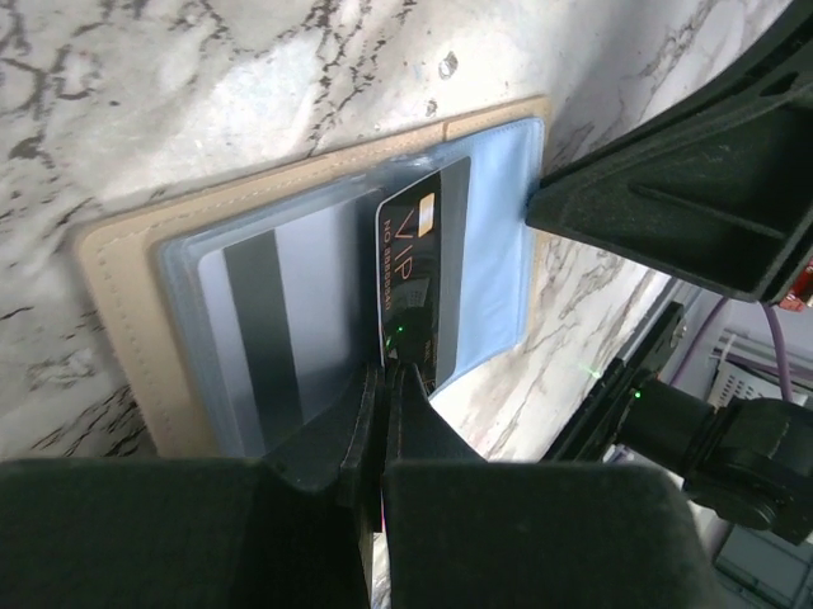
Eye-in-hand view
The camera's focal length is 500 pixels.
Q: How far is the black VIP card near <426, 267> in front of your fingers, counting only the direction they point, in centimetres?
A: 2.3 cm or so.
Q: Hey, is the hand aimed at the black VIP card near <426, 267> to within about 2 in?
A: yes
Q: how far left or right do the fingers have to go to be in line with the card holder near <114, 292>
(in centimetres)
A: Probably 5.2 cm left.
